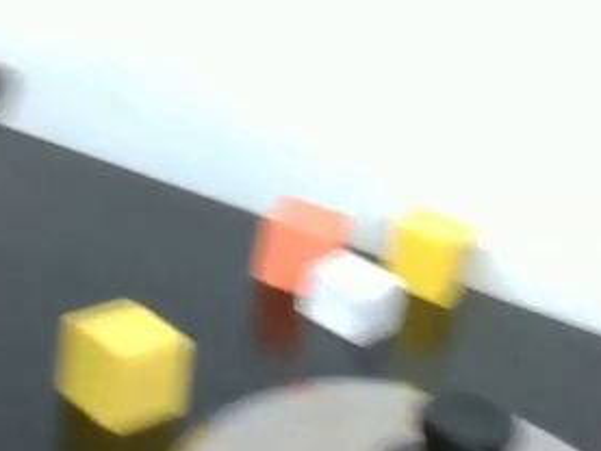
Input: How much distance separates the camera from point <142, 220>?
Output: about 71.3 cm
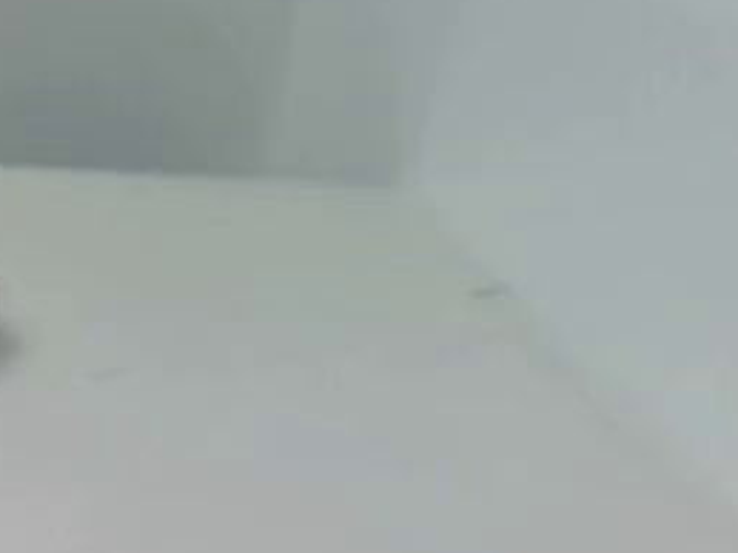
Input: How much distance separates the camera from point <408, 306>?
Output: about 89.4 cm
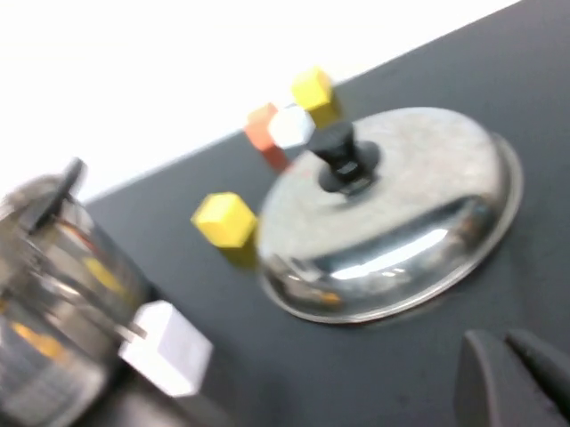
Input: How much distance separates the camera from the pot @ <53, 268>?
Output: about 41.4 cm
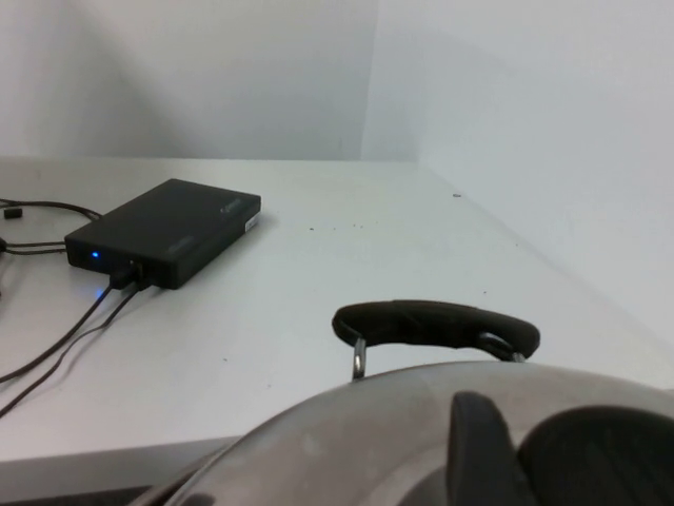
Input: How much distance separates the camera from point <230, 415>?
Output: about 43.0 cm
